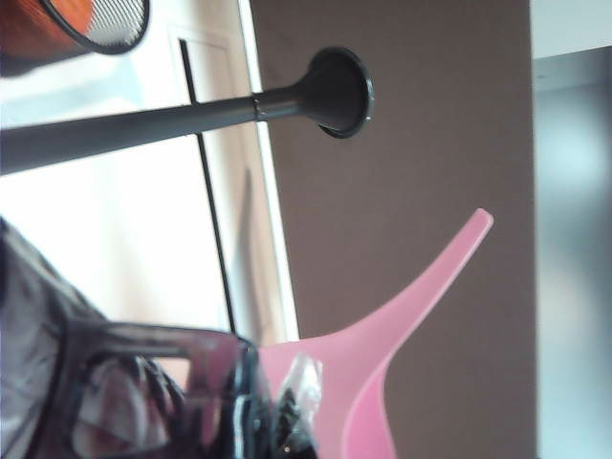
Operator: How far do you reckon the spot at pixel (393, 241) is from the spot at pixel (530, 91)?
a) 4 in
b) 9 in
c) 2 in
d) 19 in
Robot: b
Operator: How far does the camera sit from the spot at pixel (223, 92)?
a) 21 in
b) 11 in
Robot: a
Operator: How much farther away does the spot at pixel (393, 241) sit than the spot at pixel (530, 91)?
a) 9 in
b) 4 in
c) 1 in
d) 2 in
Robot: b
